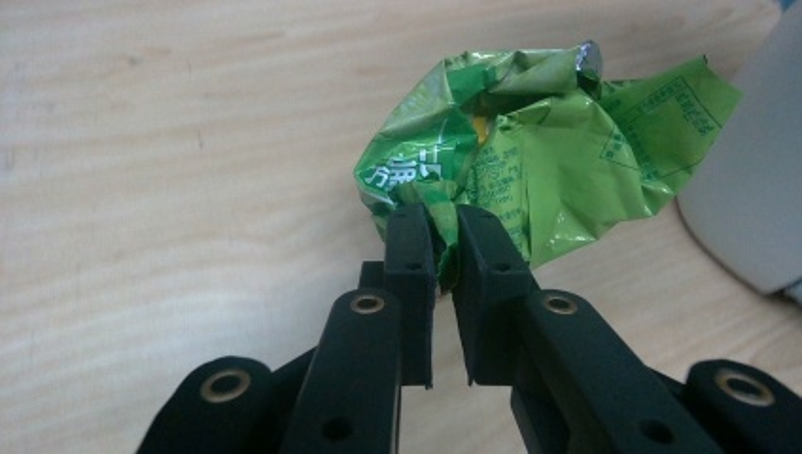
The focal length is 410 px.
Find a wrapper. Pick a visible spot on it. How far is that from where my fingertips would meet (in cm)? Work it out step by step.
Where the fingertips would meet: at (436, 254), depth ≈ 11.4 cm
Wrapper: at (540, 142), depth ≈ 12.2 cm
Forward = object depth - fingertip depth = 12.2 - 11.4 = 0.8 cm
Right of the fingertips ≈ 3.2 cm
Down from the fingertips ≈ -3.3 cm
Distance = sqrt(forward^2 + right^2 + down^2) = sqrt(0.8^2 + 3.2^2 + (-3.3)^2) = 4.7 cm
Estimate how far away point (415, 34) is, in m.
0.280
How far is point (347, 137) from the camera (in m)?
0.224
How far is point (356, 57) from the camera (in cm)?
26.3
